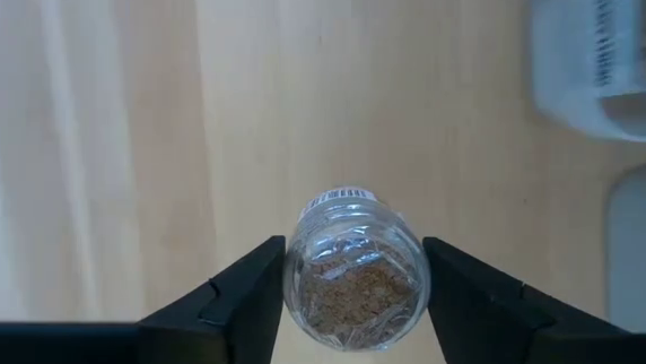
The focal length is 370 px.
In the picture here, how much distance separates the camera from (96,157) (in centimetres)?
21.6

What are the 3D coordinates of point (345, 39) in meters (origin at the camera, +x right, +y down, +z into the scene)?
(0.012, -0.075, 0.194)

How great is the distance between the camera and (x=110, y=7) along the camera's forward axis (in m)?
0.20

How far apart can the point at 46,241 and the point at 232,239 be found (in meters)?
0.12

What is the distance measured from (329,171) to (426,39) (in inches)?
3.37

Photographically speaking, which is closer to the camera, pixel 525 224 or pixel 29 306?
pixel 525 224

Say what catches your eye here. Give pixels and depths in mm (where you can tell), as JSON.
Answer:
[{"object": "worktop", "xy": [123, 129], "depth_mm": 212}, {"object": "clear spice jar", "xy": [356, 271]}]

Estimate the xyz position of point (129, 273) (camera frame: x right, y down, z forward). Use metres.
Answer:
(-0.121, 0.057, 0.223)

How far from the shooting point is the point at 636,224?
7.56 inches

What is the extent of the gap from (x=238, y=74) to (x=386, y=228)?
5.66 inches

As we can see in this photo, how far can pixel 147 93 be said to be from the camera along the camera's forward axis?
208 millimetres

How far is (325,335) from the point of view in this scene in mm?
93

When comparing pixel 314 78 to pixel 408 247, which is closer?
pixel 408 247

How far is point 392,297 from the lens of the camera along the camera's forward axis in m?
0.09

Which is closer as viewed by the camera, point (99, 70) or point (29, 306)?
point (99, 70)

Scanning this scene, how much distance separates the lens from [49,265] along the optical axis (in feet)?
0.75

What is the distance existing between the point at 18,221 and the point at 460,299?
0.27 m

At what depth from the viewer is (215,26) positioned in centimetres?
20.0
